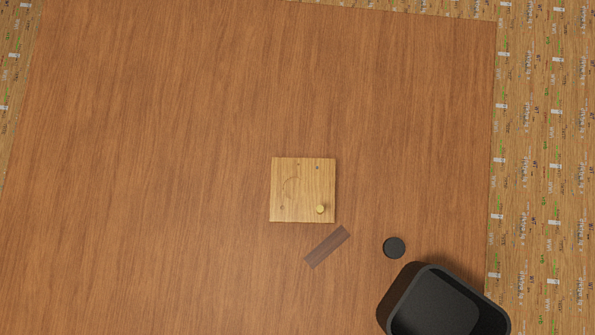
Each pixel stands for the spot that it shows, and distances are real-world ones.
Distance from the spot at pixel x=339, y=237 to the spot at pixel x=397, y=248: 10.3 cm
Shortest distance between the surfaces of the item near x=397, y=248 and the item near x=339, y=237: 5.8 cm
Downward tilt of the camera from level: 81°
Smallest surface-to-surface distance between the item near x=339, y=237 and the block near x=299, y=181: 0.9 cm
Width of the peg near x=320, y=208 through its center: 1.2 cm
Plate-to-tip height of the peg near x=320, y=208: 6.0 cm
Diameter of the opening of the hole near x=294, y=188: 4.0 cm
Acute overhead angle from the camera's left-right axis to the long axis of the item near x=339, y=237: 41°
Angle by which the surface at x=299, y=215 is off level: 0°
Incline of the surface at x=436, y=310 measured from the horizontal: 0°
